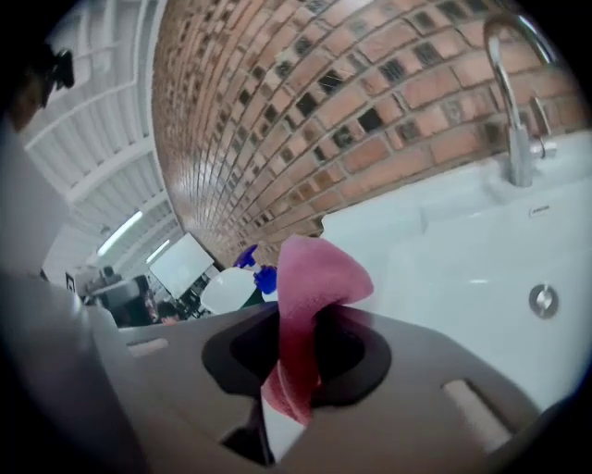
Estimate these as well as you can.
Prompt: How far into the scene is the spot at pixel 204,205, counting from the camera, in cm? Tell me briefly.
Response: Around 108.9 cm.

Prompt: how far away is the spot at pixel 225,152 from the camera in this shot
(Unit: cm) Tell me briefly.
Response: Roughly 52.3 cm.

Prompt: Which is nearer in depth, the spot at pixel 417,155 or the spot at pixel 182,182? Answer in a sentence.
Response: It's the spot at pixel 417,155.

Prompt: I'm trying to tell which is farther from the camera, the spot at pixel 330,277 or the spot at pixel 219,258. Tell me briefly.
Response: The spot at pixel 219,258.

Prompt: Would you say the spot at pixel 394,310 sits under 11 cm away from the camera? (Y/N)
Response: N

